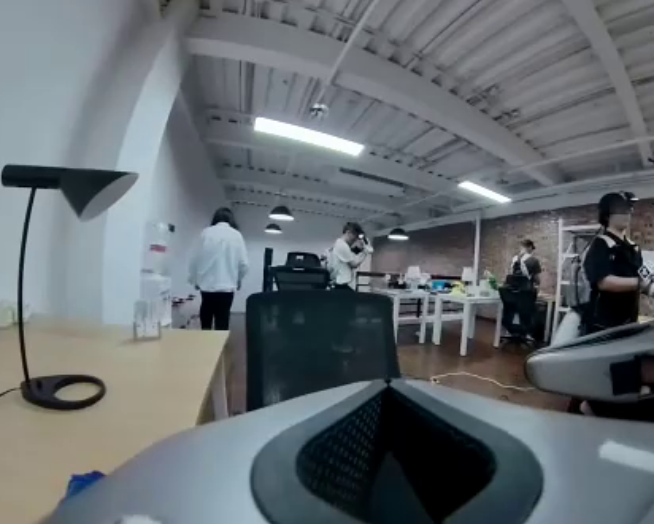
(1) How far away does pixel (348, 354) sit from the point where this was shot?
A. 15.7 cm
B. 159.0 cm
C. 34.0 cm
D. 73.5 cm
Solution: D.
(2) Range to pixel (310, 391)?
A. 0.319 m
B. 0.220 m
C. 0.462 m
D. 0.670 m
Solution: D.
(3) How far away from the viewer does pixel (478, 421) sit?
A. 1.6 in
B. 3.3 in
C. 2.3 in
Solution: C.
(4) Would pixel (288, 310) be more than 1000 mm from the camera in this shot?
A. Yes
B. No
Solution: B.
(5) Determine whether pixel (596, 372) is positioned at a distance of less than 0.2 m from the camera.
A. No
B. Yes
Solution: B.
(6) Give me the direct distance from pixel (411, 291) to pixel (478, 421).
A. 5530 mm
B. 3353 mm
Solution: B.
